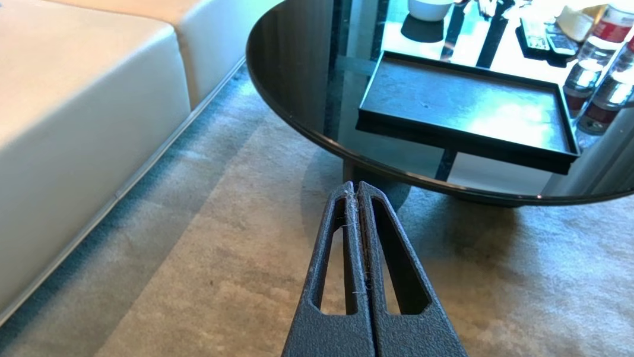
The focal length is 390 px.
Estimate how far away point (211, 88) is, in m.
1.221
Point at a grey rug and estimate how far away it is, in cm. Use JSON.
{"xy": [146, 333], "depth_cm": 84.3}
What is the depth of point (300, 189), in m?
1.160
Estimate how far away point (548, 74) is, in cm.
82.6
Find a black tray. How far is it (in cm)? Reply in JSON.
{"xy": [471, 110], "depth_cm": 69.6}
